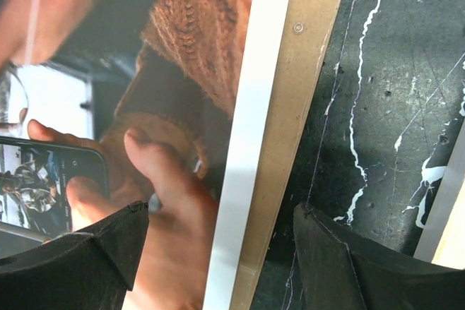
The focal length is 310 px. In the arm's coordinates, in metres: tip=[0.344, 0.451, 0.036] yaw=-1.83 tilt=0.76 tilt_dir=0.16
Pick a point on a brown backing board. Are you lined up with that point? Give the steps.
Brown backing board: pixel (312, 13)
Spot straight below the gripper: (227, 202)
Offset right in the image ≈ 0.040 m
Offset up in the image ≈ 0.087 m
Image right, in the arm's axes = (cos(yaw), sin(yaw)) = (cos(-1.83), sin(-1.83)) = (-0.256, -0.967)
Image up, in the arm's axes = (-sin(yaw), cos(yaw)) = (0.967, -0.256)
Move = offset right × image right + offset up × image up = 0.040 × (-0.256, -0.967) + 0.087 × (0.967, -0.256) = (0.074, -0.061) m
Target = tip + move = (0.344, 0.451) + (0.074, -0.061) = (0.418, 0.390) m
Length of the move = √(0.074² + (-0.061)²) = 0.096 m
Lined up (within 0.02 m)? 0.096 ≥ 0.02, so no
